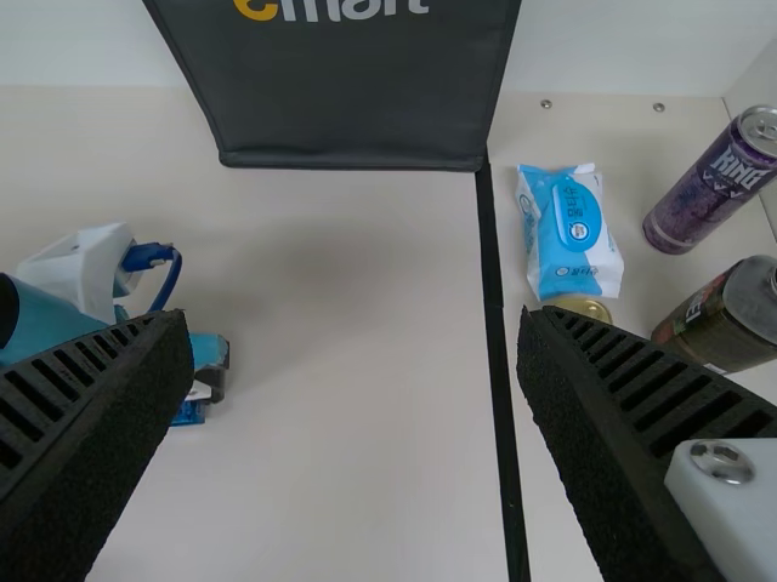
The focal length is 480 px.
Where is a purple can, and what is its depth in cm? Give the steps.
Location: (737, 164)
Endpoints: (697, 161), (743, 204)
Size in pixels = sqrt((743 - 697)^2 + (204 - 161)^2) = 63 px
Real size ≈ 5.3 cm
Distance = focal length * real size / size in pixels = 480 * 5.3 / 63 = 40.4 cm
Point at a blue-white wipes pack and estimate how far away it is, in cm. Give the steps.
Location: (576, 260)
Endpoints: (524, 237), (606, 226)
Size in pixels = sqrt((606 - 524)^2 + (237 - 226)^2) = 83 px
Real size ≈ 7.7 cm
Distance = focal length * real size / size in pixels = 480 * 7.7 / 83 = 44.5 cm
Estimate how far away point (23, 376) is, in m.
0.080
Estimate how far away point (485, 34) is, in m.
0.394
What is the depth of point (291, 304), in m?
0.471
